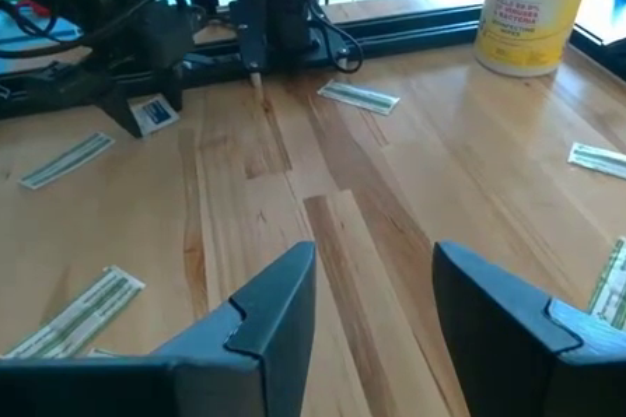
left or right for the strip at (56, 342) left
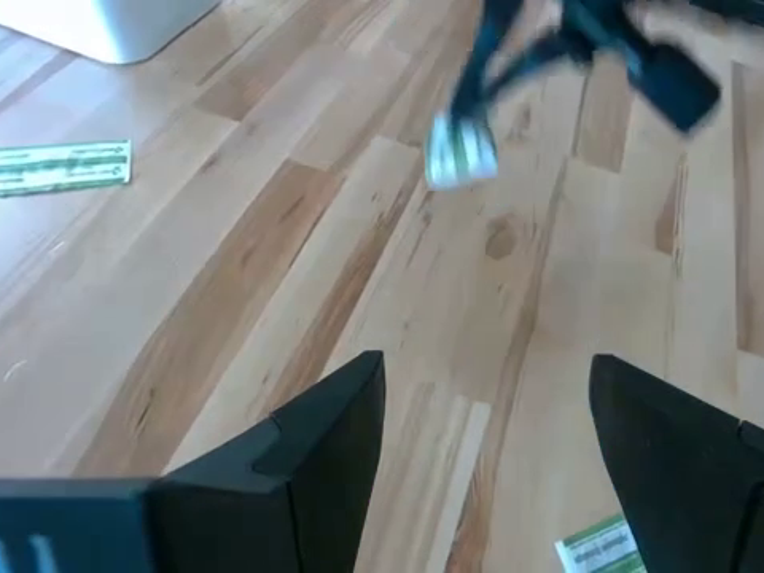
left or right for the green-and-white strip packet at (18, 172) left
